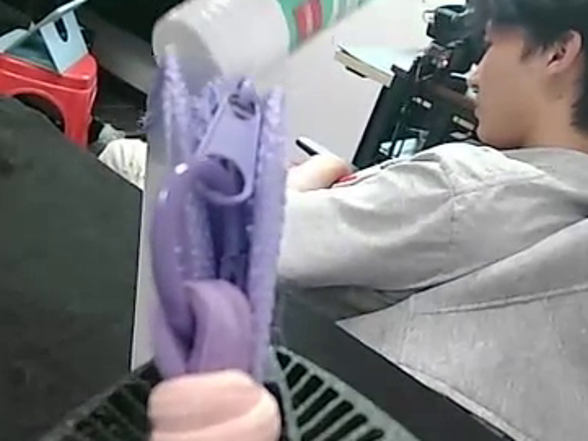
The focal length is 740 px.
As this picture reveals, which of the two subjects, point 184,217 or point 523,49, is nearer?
point 184,217

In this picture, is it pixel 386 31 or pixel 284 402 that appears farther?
pixel 386 31

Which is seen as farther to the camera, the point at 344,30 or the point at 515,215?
the point at 344,30

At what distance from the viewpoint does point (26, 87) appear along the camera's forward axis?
193.4 cm

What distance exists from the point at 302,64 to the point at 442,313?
2052mm

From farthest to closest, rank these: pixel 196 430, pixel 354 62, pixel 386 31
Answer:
1. pixel 386 31
2. pixel 354 62
3. pixel 196 430

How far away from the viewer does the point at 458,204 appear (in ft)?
2.340

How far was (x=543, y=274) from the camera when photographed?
678 millimetres

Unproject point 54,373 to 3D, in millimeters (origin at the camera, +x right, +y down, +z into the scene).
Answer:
(-155, 99, 475)

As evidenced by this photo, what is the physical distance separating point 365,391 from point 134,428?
0.479 m

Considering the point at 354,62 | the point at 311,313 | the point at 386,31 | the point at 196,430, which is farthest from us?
the point at 386,31

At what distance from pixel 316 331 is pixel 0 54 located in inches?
62.49

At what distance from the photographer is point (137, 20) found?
9.333 ft

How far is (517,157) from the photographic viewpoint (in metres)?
0.776

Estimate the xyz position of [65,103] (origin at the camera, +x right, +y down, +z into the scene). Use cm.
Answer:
(-61.3, -31.5, 197.8)

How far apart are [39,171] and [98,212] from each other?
8.3cm

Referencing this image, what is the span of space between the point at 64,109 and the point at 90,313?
61.46 inches

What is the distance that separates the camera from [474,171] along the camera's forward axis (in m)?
0.728

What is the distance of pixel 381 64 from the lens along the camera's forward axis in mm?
1805

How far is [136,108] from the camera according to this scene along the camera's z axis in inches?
118.61

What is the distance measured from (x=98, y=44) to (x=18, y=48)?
41.28 inches

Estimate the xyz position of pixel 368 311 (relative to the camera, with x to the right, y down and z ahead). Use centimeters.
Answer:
(7.8, 9.5, 76.9)

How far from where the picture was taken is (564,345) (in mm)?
686
